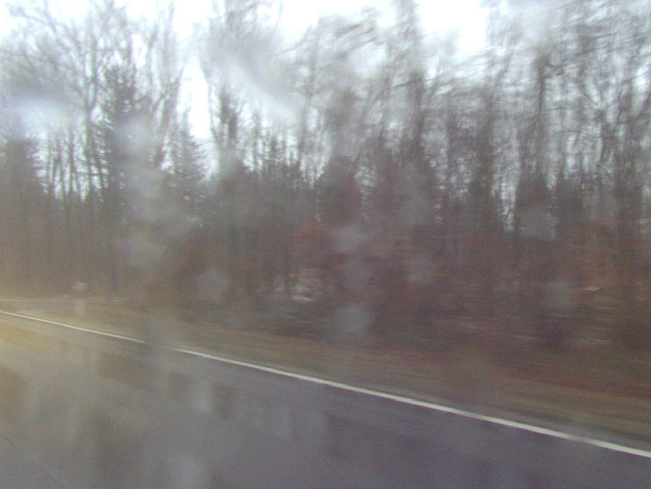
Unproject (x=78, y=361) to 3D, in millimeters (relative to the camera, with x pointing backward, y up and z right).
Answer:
(-16128, -3364, -7202)

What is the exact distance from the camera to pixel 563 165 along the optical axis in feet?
38.7

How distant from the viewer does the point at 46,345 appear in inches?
419

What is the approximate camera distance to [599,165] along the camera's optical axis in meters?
11.8

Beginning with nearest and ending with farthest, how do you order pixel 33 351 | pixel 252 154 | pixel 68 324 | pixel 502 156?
pixel 33 351
pixel 502 156
pixel 68 324
pixel 252 154

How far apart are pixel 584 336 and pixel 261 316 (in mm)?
11022

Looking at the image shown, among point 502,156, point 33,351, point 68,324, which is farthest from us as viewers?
point 68,324

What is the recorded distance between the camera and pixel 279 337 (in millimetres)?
15133

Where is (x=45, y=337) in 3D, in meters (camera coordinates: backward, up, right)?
(-12.19, -2.00, -6.13)

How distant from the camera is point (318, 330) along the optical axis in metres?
14.4

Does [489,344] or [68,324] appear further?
[68,324]

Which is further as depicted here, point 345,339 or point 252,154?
point 252,154

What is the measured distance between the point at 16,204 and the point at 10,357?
4230 cm

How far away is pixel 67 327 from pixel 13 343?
363 centimetres

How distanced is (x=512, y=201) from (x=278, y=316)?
8.43 meters

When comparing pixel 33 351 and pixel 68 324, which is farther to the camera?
pixel 68 324

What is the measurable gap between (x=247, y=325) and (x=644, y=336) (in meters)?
11.9

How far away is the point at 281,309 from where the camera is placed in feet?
67.0

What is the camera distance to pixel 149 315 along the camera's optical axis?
21794 millimetres

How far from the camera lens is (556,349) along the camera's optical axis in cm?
1311

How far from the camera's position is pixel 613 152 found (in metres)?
13.9

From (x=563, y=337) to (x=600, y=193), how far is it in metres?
3.78

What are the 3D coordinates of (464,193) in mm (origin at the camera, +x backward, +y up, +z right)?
(-13791, 1352, 3827)
